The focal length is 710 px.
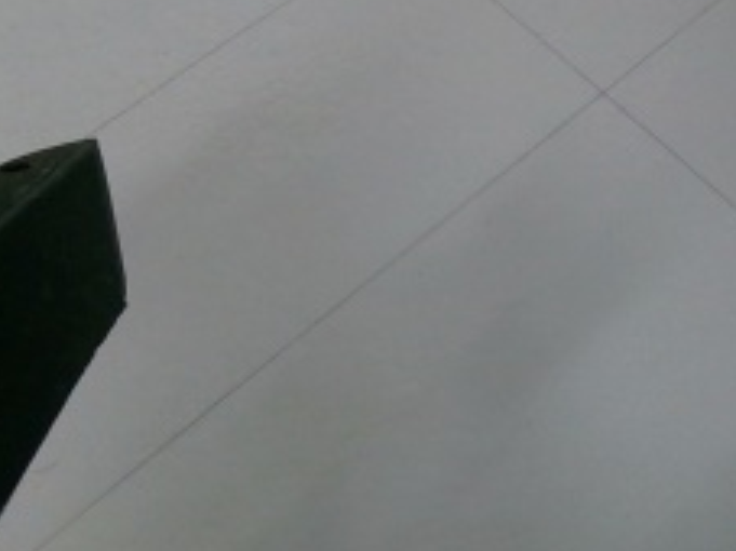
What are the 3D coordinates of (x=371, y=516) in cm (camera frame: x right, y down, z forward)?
(0.1, 5.7, 17.1)

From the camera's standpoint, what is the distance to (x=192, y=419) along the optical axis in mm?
184

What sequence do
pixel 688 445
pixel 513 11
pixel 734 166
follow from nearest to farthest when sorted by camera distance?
pixel 688 445 < pixel 734 166 < pixel 513 11

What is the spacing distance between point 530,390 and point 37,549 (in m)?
0.126

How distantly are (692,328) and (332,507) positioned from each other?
10.0cm

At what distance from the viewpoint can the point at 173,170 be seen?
0.210 metres

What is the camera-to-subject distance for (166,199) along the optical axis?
207 mm

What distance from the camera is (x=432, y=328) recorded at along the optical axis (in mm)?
184

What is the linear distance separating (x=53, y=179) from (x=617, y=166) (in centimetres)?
15.7

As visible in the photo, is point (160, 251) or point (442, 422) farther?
point (160, 251)

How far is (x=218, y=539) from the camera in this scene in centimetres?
17.3

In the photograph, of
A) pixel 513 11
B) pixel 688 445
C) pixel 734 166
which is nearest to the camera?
pixel 688 445

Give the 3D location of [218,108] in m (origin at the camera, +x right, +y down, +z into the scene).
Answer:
(-0.045, -0.051, 0.215)

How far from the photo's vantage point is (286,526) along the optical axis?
0.565 feet

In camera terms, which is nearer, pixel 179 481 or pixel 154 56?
pixel 179 481

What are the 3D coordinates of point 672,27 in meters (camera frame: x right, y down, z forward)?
(0.094, -0.076, 0.207)

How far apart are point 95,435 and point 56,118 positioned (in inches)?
3.95

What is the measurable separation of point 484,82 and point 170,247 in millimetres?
104

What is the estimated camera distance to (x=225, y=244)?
199mm

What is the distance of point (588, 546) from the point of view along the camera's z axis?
16.3cm

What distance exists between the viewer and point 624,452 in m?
0.169

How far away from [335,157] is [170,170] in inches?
1.94

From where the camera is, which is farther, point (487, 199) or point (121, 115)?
point (121, 115)
